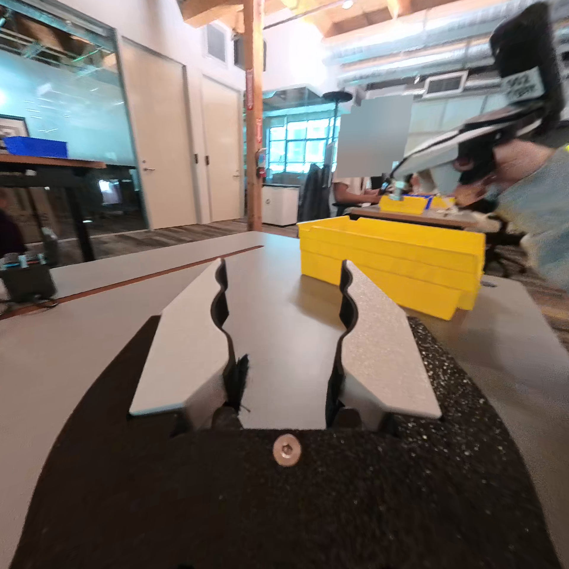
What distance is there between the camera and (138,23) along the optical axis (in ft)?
9.93

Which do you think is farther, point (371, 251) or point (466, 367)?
point (371, 251)

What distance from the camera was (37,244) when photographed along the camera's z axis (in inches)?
109.32

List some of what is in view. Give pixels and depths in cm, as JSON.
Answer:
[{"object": "bolt", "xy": [398, 192], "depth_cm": 30.1}, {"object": "yellow bins", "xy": [391, 255], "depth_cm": 35.5}]

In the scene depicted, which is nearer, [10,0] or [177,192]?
[10,0]

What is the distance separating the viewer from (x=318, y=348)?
0.899ft

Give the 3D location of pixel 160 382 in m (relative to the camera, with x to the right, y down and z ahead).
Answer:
(-0.035, 0.027, 0.067)

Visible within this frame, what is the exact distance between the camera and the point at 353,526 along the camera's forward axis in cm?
4.0

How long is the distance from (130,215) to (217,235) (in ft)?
4.30

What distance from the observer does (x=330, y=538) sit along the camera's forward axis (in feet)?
0.13

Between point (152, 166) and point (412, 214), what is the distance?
376.5cm

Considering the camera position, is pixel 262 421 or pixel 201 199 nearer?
pixel 262 421

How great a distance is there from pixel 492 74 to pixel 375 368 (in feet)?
22.44

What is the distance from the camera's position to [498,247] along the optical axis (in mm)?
3799

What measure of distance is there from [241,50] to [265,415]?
585.5cm

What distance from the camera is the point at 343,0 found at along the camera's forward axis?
3117 millimetres

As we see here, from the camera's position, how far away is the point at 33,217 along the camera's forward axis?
2.83m

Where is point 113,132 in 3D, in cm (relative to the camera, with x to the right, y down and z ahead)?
(-227.5, -201.9, 317.3)
